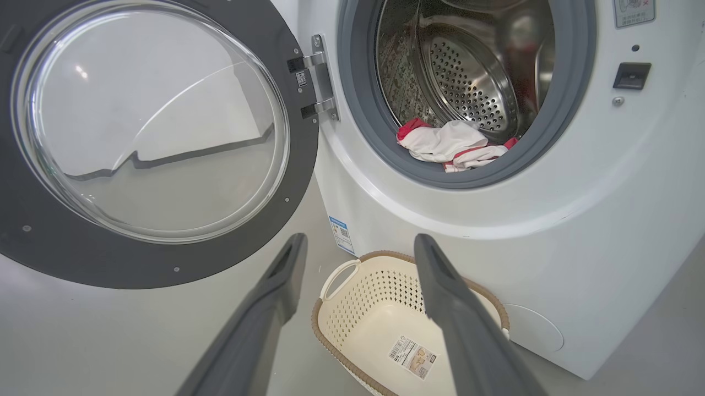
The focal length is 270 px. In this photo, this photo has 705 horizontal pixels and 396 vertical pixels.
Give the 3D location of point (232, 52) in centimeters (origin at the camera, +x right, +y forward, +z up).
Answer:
(-15.3, 34.9, 18.9)

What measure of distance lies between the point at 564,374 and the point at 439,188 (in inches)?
13.51

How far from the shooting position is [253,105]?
0.386 m

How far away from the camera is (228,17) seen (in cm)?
32.9

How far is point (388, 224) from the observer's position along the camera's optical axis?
19.62 inches

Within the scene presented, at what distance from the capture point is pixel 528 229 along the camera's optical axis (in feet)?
1.026

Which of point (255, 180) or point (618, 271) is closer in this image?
point (618, 271)

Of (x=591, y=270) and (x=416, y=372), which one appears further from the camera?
(x=416, y=372)

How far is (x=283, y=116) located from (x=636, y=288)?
0.473 m

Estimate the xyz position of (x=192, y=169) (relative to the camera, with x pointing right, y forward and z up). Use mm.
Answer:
(-210, 360, 37)

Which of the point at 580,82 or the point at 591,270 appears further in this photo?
the point at 591,270

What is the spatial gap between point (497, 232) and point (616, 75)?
206 millimetres

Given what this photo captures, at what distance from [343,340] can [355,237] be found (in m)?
0.215

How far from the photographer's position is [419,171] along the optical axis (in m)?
0.405

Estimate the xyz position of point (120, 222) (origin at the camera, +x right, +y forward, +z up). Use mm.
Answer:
(-271, 313, -31)

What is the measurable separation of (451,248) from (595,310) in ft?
0.589

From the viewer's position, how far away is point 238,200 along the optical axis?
0.409 m

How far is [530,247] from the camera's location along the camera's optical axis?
1.042 ft

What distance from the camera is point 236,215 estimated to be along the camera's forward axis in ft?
1.345

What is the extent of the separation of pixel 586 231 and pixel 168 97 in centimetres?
48.7

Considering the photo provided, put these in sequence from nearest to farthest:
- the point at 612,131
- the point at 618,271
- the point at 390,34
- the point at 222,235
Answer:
the point at 612,131
the point at 618,271
the point at 222,235
the point at 390,34

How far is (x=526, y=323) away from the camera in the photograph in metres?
0.384

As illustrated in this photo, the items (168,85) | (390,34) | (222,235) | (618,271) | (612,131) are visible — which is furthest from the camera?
(390,34)
